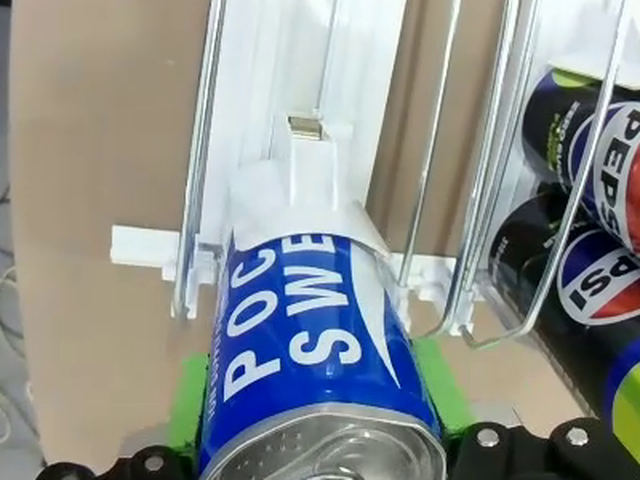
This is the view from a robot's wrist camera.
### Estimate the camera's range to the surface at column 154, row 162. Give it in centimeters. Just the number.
21.9

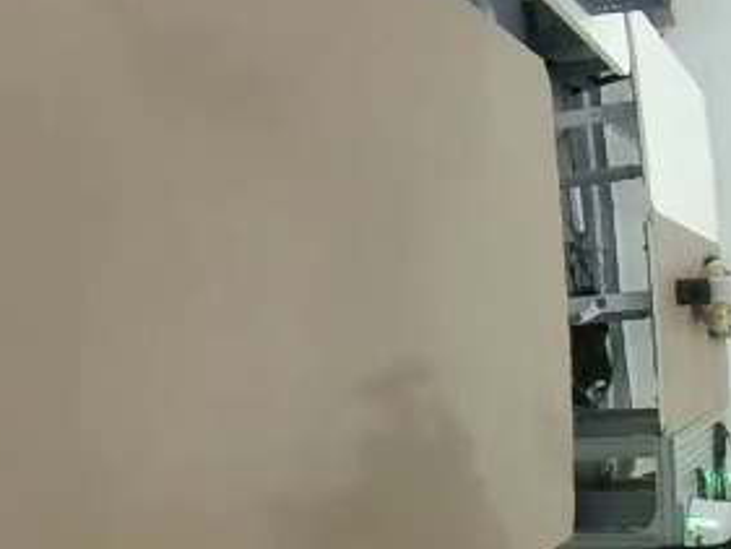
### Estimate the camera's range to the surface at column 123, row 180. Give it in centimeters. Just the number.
49.3

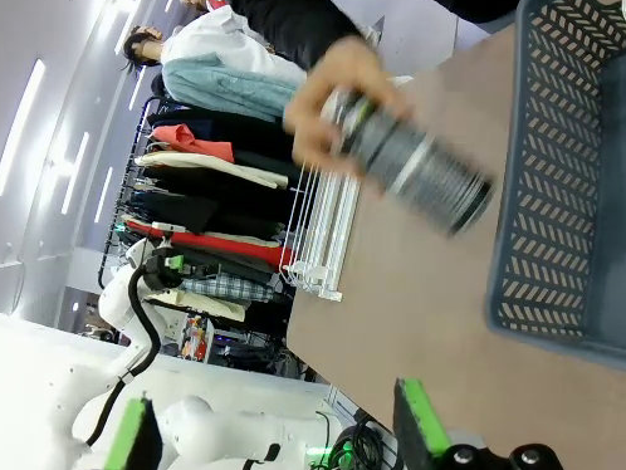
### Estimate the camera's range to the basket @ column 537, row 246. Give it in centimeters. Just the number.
34.4

